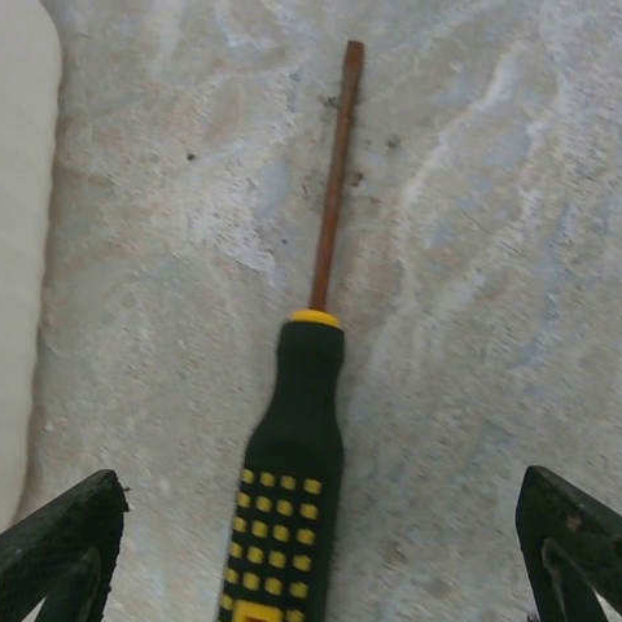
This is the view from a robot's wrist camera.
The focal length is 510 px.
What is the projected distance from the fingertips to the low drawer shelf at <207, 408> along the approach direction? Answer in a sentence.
This image doesn't seem to have a low drawer shelf in it.
